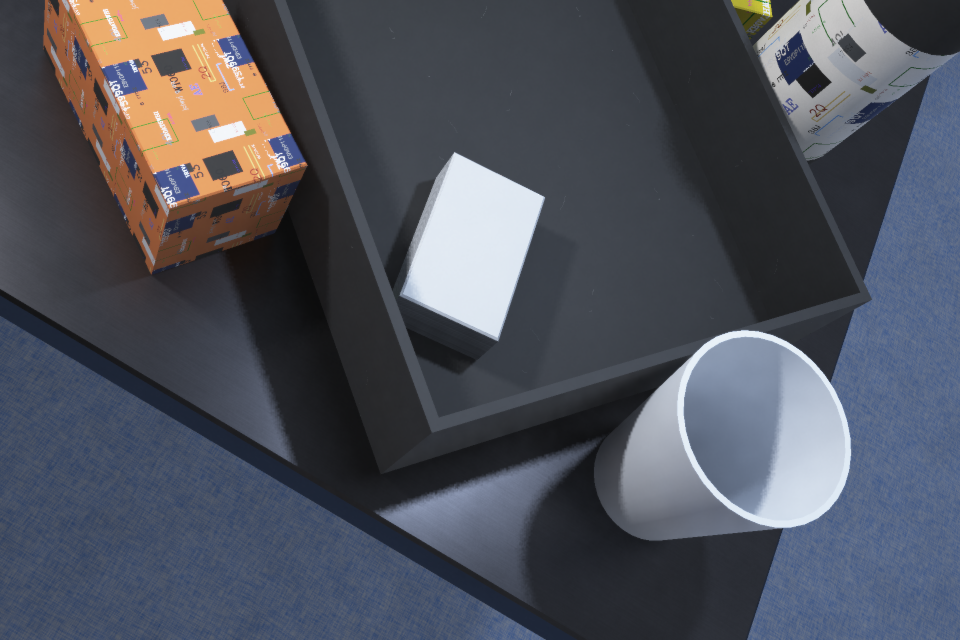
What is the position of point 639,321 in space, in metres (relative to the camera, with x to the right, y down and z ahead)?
(0.088, 0.001, 0.612)

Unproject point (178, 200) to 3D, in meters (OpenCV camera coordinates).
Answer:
(-0.125, -0.050, 0.463)

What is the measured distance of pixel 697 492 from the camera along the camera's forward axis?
18.79 inches

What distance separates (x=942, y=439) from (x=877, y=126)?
105.9 centimetres

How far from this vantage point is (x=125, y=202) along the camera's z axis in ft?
1.691

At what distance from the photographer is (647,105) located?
670 mm

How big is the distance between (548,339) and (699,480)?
14.2cm

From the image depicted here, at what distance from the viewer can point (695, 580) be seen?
1.874 ft

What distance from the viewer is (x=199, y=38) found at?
49.3 centimetres

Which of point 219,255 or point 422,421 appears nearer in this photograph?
point 422,421

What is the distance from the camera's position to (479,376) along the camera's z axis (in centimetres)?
56.4

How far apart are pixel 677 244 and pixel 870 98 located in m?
0.129

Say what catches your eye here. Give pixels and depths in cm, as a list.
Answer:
- cup [738, 440]: 56.2 cm
- block [466, 257]: 55.0 cm

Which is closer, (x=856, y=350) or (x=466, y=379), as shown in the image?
(x=466, y=379)

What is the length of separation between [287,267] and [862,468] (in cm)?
124.2

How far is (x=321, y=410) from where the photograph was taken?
53.0 cm

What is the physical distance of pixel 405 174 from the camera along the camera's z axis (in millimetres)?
590

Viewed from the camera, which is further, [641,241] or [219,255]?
[641,241]
